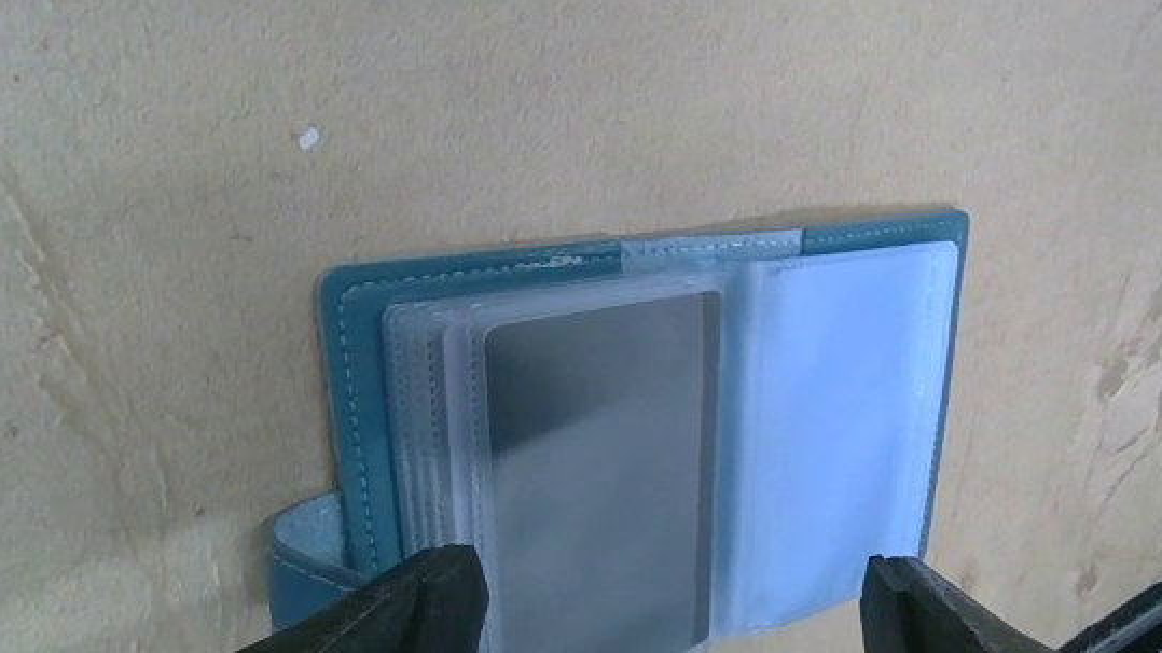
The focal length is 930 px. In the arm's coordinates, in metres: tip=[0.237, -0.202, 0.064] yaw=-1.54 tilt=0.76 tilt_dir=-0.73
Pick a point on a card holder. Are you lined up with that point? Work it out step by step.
Card holder: pixel (656, 412)
Going straight down, the gripper lands at: (563, 486)
Error right in the image ≈ 0.021 m
Error up in the image ≈ 0.011 m
Image right, in the arm's axes = (cos(yaw), sin(yaw)) = (cos(-1.54), sin(-1.54)) = (0.031, -1.000)
Image up, in the arm's axes = (-sin(yaw), cos(yaw)) = (1.000, 0.031)
Move = error right · image right + error up · image up = 0.021 · (0.031, -1.000) + 0.011 · (1.000, 0.031) = (0.012, -0.021) m
Target = tip + move = (0.237, -0.202) + (0.012, -0.021) = (0.249, -0.223) m
Distance to move = √(0.012² + (-0.021)²) = 0.024 m
Lined up (within 0.02 m)? 0.024 ≥ 0.02, so no
